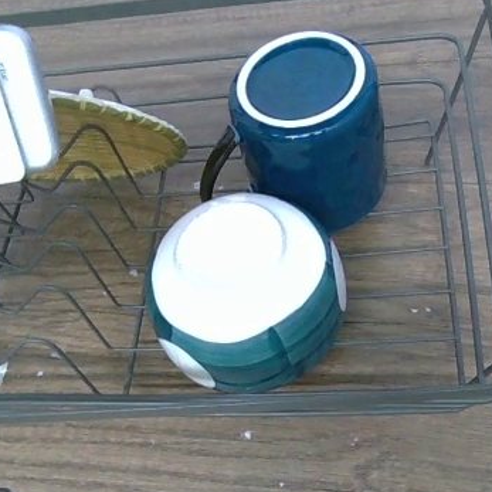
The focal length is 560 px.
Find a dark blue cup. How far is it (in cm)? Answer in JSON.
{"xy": [306, 124], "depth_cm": 28.5}
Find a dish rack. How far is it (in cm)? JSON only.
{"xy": [14, 322], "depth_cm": 38.3}
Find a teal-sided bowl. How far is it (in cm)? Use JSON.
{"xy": [247, 287], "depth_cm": 27.1}
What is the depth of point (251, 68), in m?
0.307
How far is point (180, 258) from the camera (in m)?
0.283
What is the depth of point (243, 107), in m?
0.297
